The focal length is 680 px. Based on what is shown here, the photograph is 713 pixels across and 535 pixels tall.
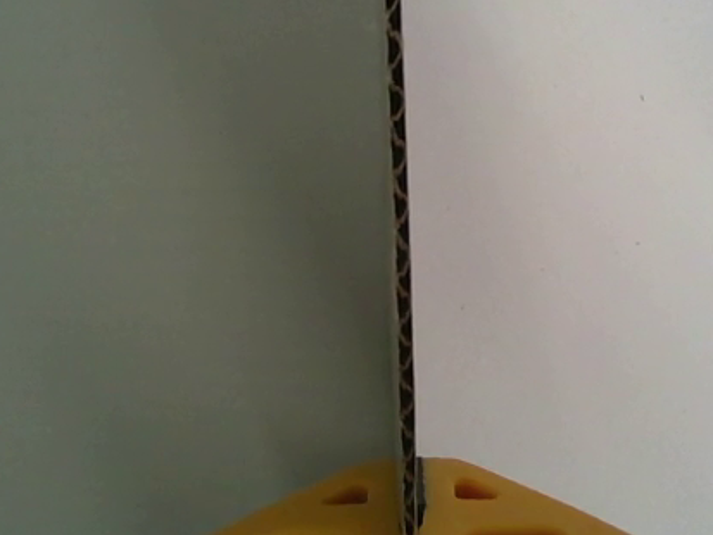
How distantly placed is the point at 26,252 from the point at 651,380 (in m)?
0.213

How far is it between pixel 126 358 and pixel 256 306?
18 millimetres

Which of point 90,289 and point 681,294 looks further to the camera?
point 681,294

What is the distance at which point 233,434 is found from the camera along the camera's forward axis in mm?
82

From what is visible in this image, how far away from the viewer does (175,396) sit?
0.083 meters

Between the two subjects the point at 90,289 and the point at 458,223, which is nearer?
the point at 90,289

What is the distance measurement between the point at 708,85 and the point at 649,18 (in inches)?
1.61

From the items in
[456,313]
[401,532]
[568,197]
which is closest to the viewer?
[401,532]

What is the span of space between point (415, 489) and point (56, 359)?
4.7 cm

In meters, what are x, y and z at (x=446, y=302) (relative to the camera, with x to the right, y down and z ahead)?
(0.027, 0.011, 0.201)

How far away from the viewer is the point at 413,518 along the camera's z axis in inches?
2.95

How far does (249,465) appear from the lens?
83mm

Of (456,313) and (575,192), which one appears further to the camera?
(575,192)

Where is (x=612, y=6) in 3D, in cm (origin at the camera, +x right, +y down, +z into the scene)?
(10.1, -10.3, 25.4)

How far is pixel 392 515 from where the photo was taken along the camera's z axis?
76 millimetres

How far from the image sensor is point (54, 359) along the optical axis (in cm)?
8.7

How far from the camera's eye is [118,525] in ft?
0.288

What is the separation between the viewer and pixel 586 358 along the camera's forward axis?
0.731 ft

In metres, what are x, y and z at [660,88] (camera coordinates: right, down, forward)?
(0.123, -0.072, 0.260)

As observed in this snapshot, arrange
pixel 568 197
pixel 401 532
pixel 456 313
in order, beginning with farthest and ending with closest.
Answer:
pixel 568 197
pixel 456 313
pixel 401 532

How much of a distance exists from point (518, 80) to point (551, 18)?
33mm

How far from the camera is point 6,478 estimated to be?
91mm

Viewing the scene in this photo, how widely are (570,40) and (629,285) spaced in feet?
0.305
